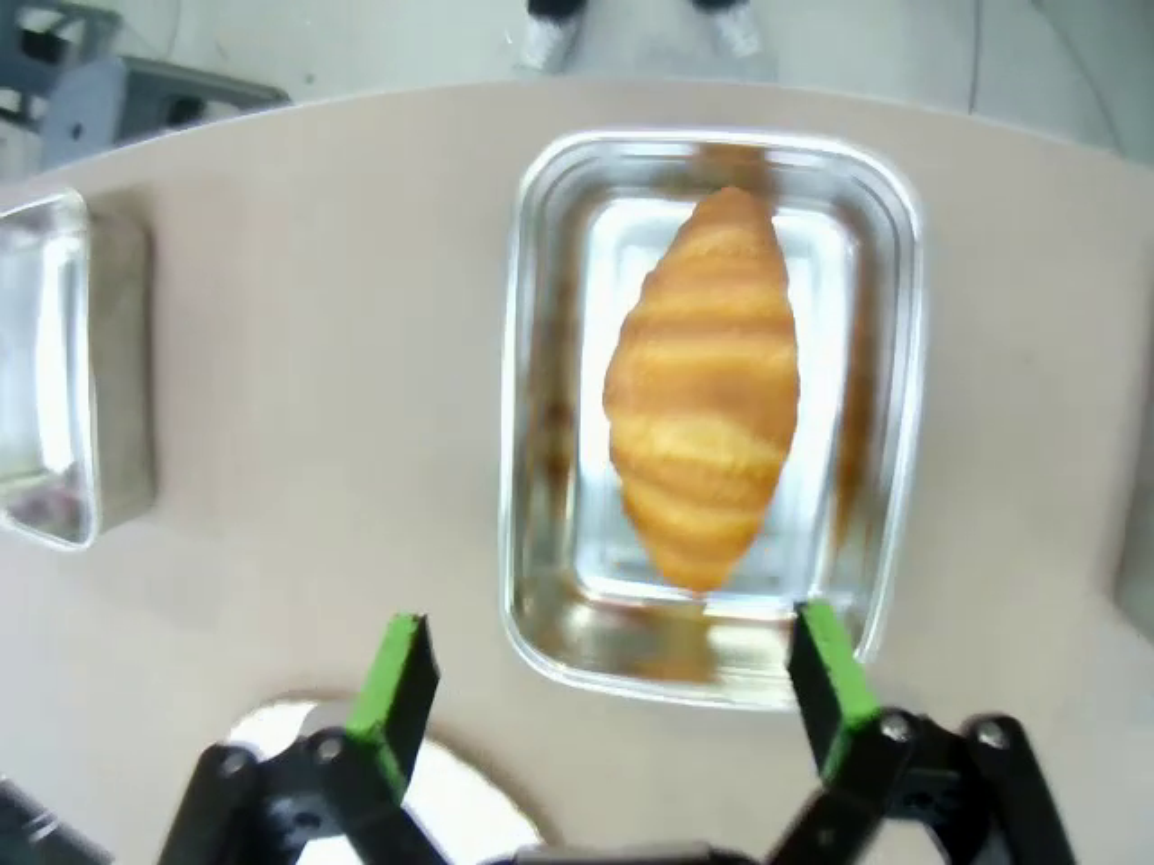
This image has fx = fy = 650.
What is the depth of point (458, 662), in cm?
29.1
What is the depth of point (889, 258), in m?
0.189
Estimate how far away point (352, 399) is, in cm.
27.6
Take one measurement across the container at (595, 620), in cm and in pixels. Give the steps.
Physical span ≈ 13.0 cm
Edges: (504, 404), (916, 430)
Apparent span = √((916 − 504)² + (430 − 404)²) = 413 px
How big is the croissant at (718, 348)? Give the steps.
Physical span ≈ 13.1 cm
Edges: (649, 555), (766, 207)
Apparent span = √((766 − 649)² + (555 − 207)²) = 367 px
